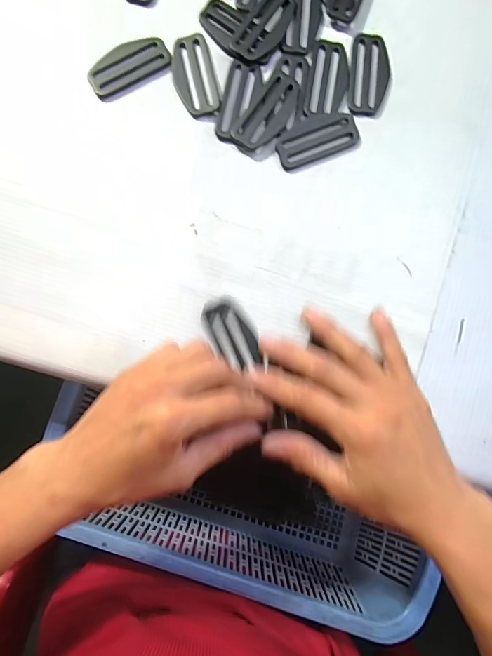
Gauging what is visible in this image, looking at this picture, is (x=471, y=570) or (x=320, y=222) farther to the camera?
(x=320, y=222)

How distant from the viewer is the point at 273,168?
0.948 ft

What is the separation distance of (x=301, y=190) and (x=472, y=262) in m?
0.13

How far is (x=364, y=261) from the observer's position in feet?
0.93

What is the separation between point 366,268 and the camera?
0.928ft

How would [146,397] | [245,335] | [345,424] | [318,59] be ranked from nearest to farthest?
[146,397] → [345,424] → [245,335] → [318,59]

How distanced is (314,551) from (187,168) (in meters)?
0.39

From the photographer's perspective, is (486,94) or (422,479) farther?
(486,94)

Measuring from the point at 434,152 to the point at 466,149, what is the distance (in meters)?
0.02

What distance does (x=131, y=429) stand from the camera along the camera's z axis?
7.76 inches

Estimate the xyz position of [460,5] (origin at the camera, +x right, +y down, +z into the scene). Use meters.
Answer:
(0.158, -0.238, 0.313)

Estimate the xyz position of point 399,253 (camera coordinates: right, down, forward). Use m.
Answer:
(0.108, -0.052, 0.286)

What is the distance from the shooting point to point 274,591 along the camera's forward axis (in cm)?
31.0

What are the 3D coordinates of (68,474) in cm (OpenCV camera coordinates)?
(-9.6, 7.9, 20.5)

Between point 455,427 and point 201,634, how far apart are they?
0.718 feet

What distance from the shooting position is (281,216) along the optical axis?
0.934 ft

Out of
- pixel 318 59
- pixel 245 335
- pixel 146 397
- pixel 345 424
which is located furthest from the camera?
pixel 318 59

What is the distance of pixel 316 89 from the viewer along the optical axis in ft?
0.97

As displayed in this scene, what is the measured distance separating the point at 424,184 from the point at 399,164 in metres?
0.02

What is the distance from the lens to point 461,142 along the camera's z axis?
29.7 cm

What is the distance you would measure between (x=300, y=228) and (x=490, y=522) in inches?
8.57

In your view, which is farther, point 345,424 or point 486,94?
point 486,94

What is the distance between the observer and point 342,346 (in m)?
0.25
